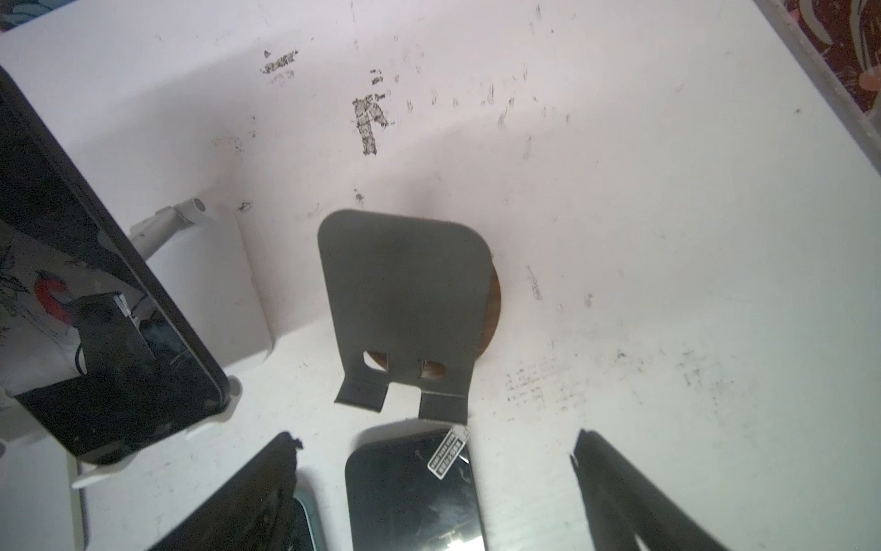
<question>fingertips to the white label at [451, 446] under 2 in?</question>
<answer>No.</answer>
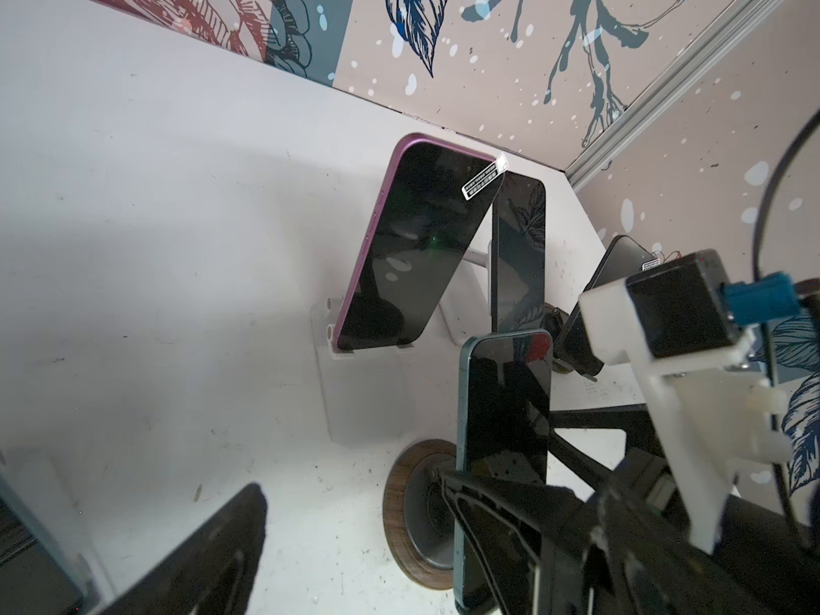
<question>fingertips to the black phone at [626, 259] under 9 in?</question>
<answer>No.</answer>
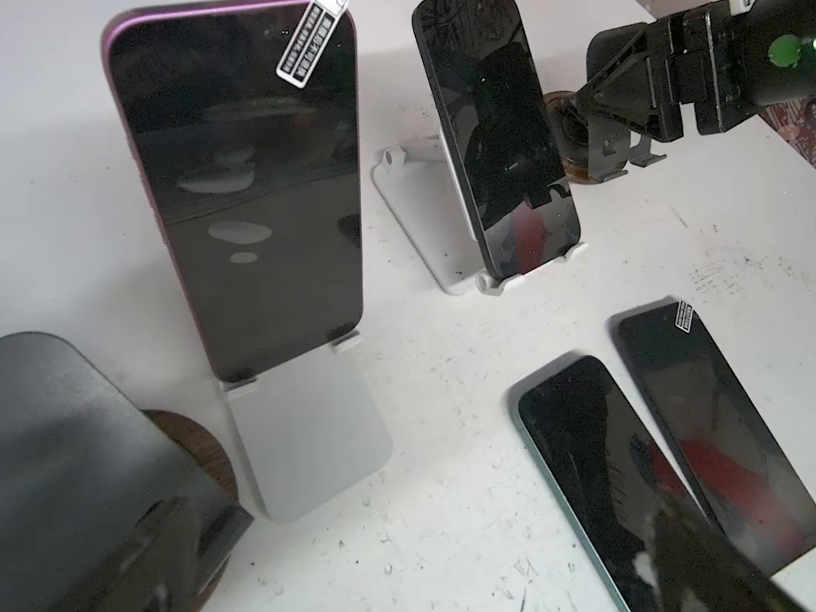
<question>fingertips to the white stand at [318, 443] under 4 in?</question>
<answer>No.</answer>
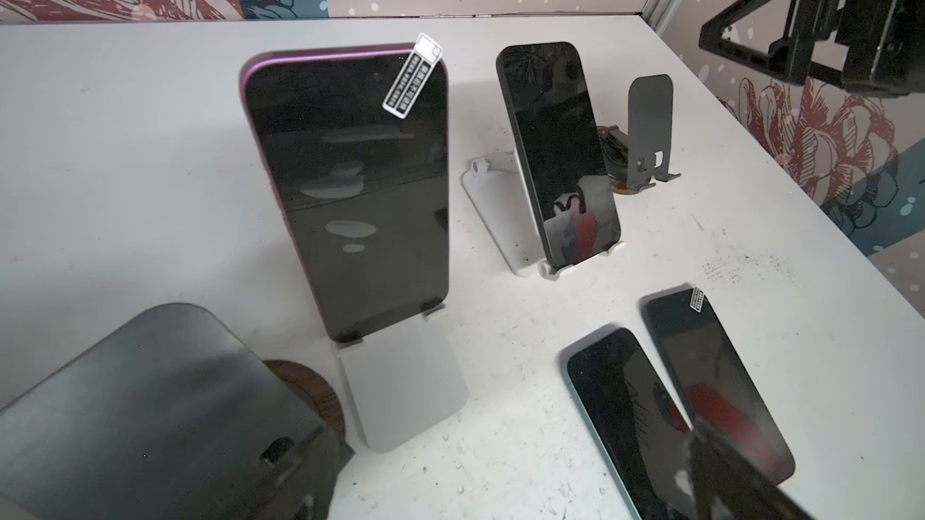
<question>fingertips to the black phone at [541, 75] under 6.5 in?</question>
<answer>No.</answer>
